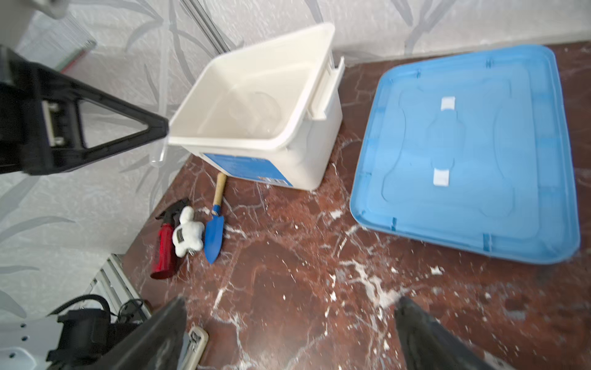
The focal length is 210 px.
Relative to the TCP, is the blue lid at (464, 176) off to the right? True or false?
True
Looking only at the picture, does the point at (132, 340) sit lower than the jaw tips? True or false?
True
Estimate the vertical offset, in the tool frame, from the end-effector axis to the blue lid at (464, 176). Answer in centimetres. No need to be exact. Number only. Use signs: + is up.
-4
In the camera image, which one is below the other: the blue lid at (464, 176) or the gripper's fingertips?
The gripper's fingertips
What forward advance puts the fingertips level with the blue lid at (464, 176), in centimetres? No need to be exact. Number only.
21
